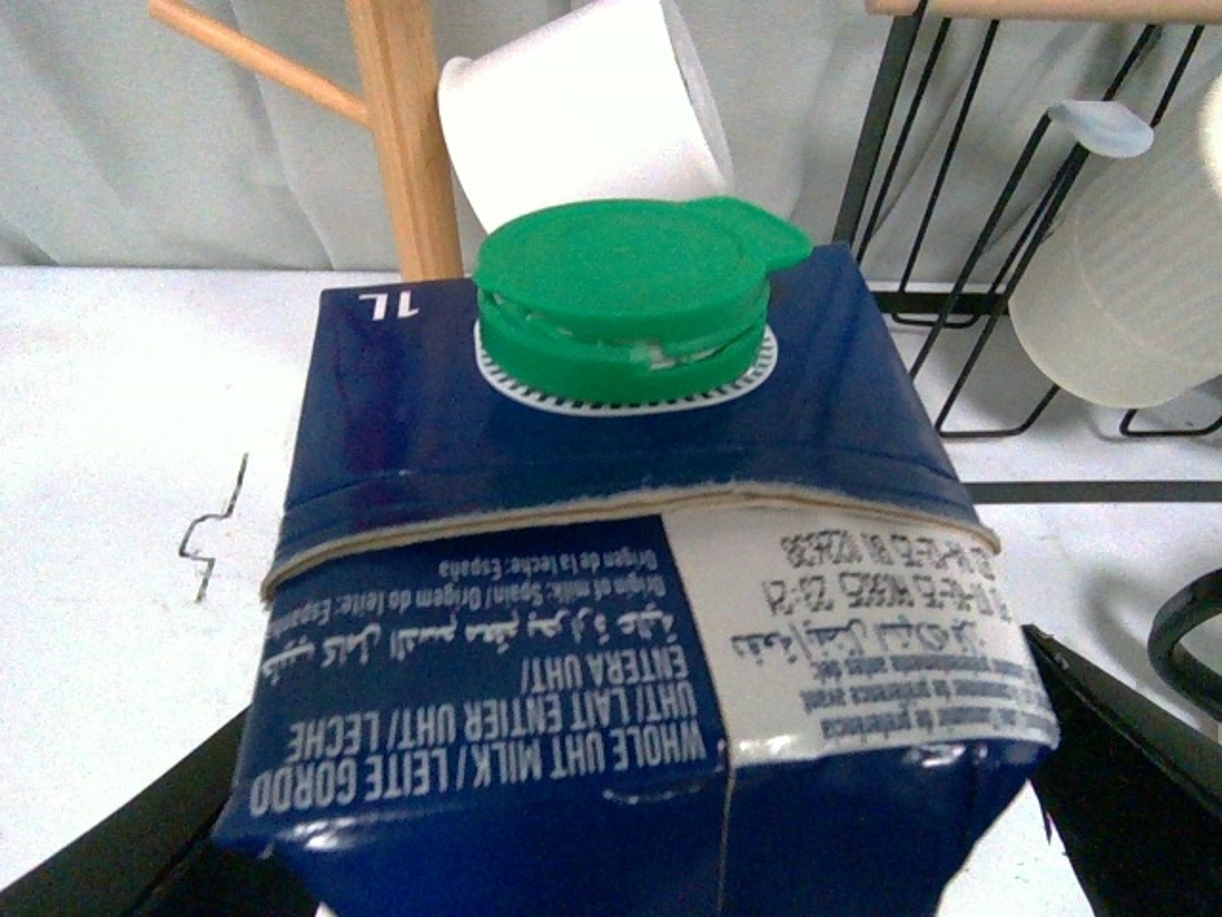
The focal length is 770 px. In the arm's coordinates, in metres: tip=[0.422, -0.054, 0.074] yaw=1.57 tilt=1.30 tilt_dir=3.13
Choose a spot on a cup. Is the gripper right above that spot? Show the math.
Cup: at (592, 109)
Where the gripper would land: (677, 631)
Offset right in the image ~ -0.015 m
Offset up in the image ~ 0.149 m
Image right, in the arm's axes = (cos(yaw), sin(yaw)) = (cos(1.57), sin(1.57)) = (0.001, 1.000)
Image up, in the arm's axes = (-sin(yaw), cos(yaw)) = (-1.000, 0.001)
Move = offset right * image right + offset up * image up = -0.015 * (0.001, 1.000) + 0.149 * (-1.000, 0.001) = (-0.149, -0.015) m
New position = tip + move = (0.422, -0.054) + (-0.149, -0.015) = (0.273, -0.069) m
Distance to move = sqrt((-0.149)**2 + (-0.015)**2) = 0.150 m
Lined up (within 0.02 m)? 0.150 >= 0.02, so no
